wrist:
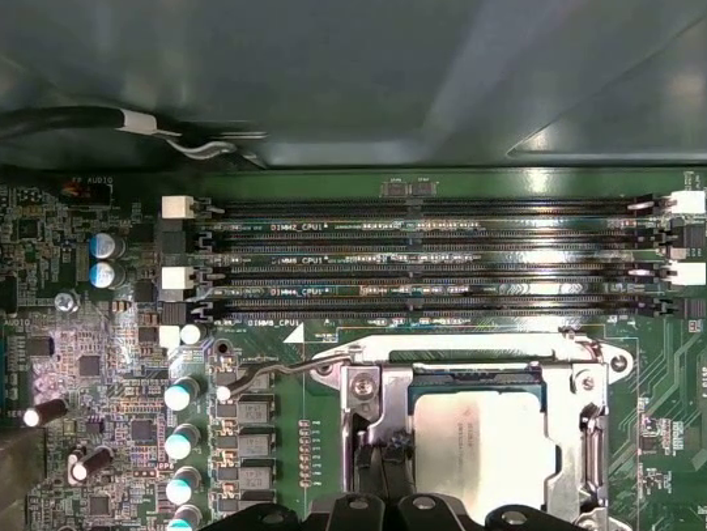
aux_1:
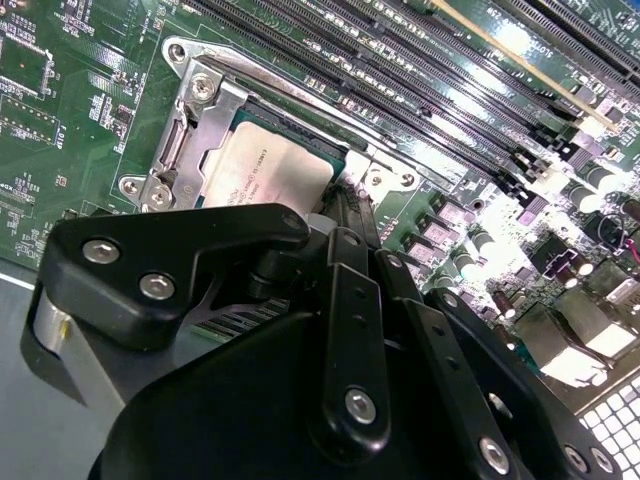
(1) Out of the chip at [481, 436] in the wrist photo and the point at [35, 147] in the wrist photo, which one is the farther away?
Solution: chip at [481, 436] in the wrist photo
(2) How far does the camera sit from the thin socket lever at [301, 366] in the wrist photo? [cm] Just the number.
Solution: 16.6
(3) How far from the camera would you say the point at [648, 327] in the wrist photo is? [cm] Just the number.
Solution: 16.8
